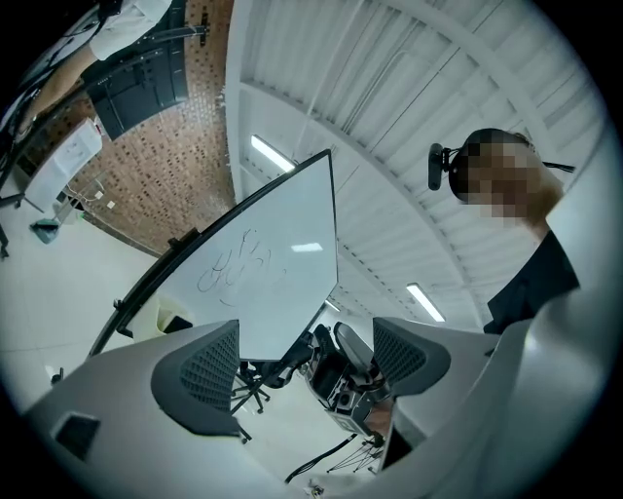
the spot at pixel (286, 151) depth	82 inches.
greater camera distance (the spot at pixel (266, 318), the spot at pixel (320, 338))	The spot at pixel (266, 318).
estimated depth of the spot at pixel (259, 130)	80 inches.
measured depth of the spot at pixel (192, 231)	11 inches.
